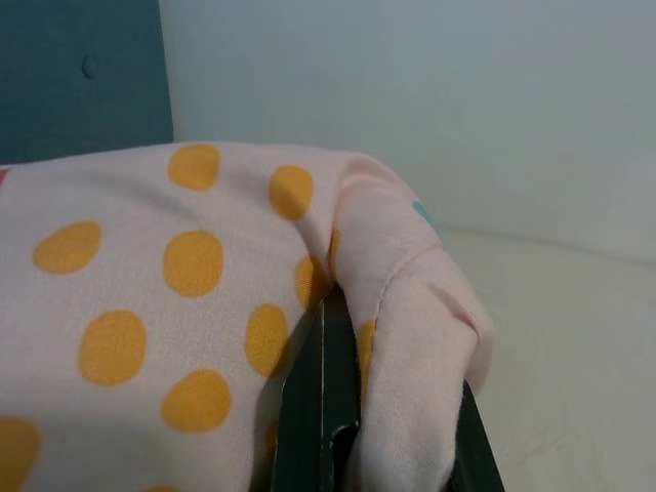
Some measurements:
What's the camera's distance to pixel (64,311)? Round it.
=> 7 cm from the camera.
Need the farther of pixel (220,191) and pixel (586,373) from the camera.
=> Pixel (586,373) lies farther out.
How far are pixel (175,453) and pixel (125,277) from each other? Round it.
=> Approximately 3 cm.
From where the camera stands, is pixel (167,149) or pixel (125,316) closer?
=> Pixel (125,316) is nearer the lens.
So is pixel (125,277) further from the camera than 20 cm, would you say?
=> No
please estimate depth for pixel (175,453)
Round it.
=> 7 cm.
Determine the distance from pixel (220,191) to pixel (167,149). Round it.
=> About 2 cm apart.
